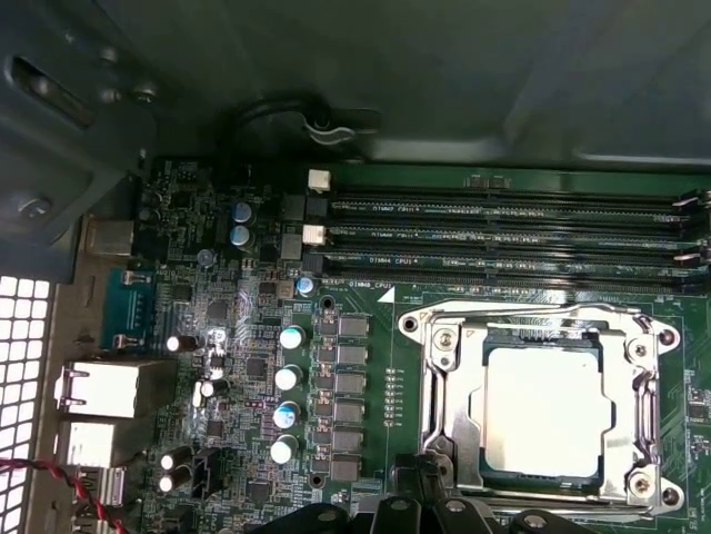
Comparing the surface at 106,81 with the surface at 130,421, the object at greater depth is the surface at 130,421.
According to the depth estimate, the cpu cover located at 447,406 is 15.8 cm from the camera.
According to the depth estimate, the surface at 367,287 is 17.1 cm from the camera.
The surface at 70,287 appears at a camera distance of 14.8 cm.
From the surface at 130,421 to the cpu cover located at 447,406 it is 11.1 cm.
